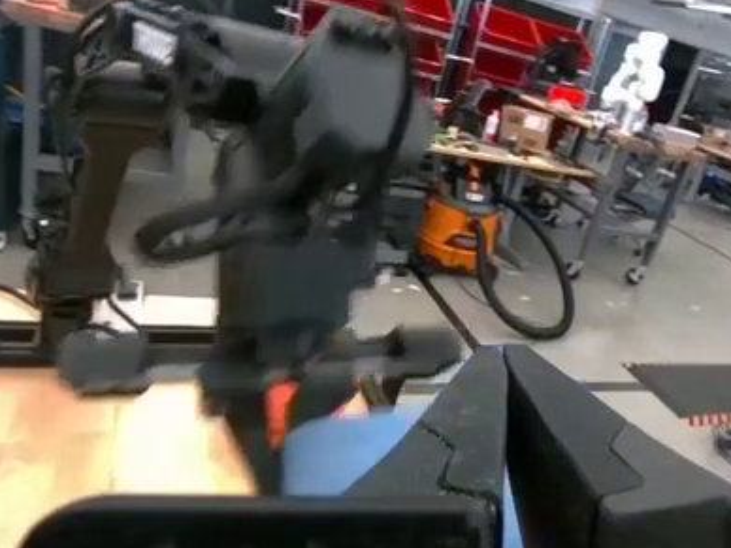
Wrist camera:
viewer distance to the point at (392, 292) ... 119.7 in
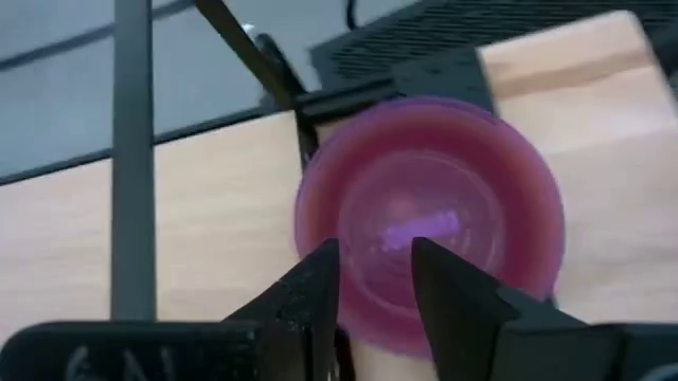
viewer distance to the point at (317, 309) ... 2.5 in
